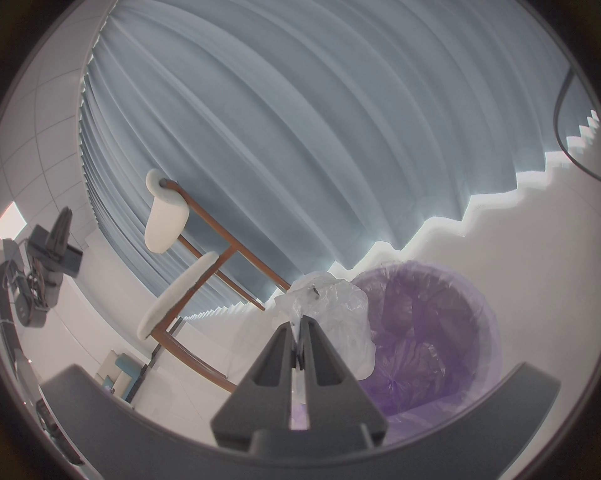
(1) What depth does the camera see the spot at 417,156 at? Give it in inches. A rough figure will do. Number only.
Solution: 15
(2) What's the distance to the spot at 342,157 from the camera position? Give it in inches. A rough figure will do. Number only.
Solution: 16
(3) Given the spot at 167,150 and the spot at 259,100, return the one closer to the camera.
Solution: spot at 259,100
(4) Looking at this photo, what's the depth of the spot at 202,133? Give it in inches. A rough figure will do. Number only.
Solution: 20
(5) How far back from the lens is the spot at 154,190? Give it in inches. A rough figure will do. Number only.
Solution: 14
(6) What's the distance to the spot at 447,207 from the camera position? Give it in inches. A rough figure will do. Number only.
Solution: 16
